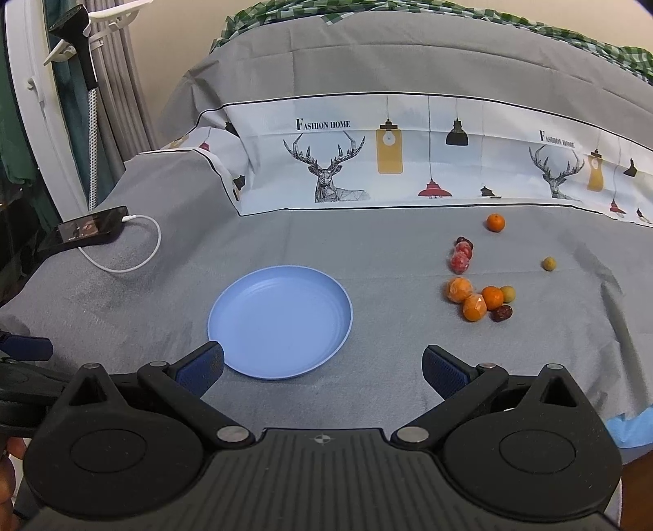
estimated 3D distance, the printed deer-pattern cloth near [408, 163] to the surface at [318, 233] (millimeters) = 302
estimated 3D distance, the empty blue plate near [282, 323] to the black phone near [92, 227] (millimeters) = 326
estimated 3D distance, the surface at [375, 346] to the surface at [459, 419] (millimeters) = 340
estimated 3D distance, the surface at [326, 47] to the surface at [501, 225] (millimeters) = 566
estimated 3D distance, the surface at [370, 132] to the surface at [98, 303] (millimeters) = 655
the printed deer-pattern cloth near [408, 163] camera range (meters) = 0.688
